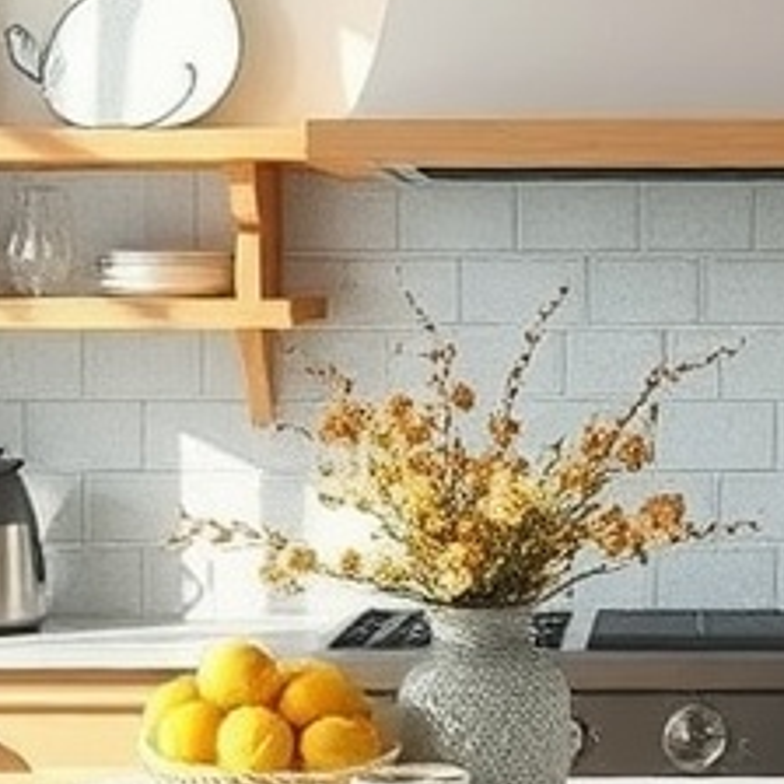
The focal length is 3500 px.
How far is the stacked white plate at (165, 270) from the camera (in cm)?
548.4
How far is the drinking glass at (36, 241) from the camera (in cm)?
552.7
